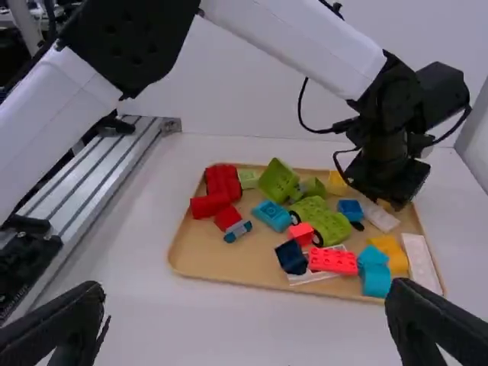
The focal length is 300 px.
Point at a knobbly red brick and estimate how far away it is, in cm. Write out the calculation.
Position in the image: (332, 260)
Endpoints: (332, 272), (334, 248)
Span in pixels = sqrt((334 - 332)^2 + (272 - 248)^2) = 24 px
Real span ≈ 3.3 cm
Depth = focal length * real span / span in pixels = 300 * 3.3 / 24 = 41.2 cm
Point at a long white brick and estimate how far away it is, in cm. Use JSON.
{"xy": [422, 263], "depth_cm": 41.0}
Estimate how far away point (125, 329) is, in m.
0.364
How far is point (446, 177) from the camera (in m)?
0.582
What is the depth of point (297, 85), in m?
0.625
